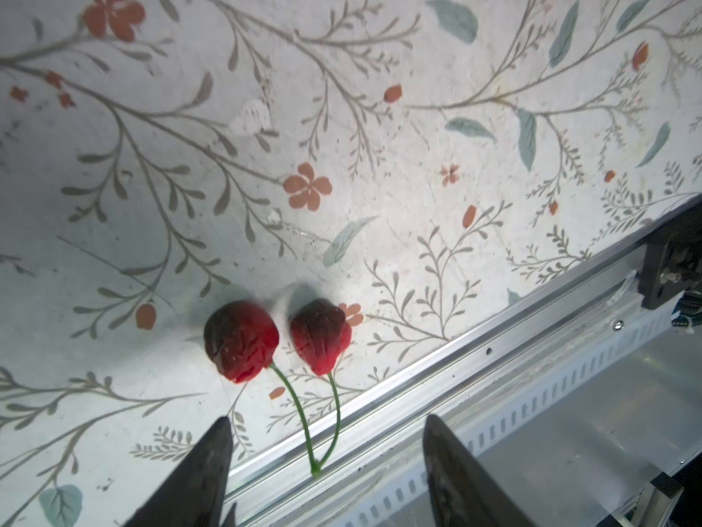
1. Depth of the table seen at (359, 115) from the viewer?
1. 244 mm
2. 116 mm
2
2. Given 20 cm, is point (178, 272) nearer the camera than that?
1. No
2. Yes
2
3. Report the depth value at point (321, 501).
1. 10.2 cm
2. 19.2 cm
2
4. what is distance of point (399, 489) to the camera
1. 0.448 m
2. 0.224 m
2
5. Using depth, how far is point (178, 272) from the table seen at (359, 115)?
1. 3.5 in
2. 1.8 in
1
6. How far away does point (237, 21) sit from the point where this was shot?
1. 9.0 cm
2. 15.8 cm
1
